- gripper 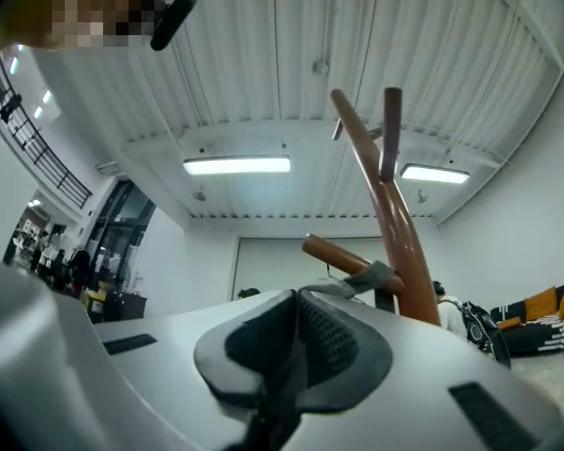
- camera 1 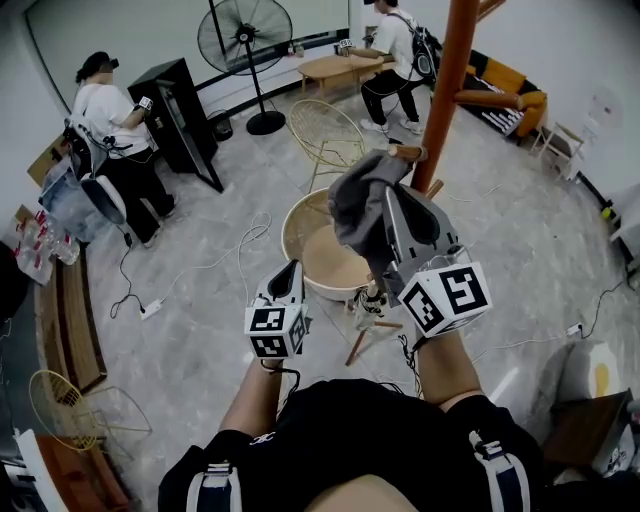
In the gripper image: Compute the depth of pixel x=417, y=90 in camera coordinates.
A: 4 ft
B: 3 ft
A: 4 ft
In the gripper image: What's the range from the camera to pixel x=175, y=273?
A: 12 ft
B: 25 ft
A: 12 ft
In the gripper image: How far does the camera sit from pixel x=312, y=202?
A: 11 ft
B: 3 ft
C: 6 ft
A: 11 ft
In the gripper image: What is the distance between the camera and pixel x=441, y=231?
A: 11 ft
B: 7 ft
A: 11 ft
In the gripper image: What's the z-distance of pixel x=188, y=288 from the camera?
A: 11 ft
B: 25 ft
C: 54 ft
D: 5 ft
A: 11 ft
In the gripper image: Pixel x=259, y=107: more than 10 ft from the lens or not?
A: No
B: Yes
A: No
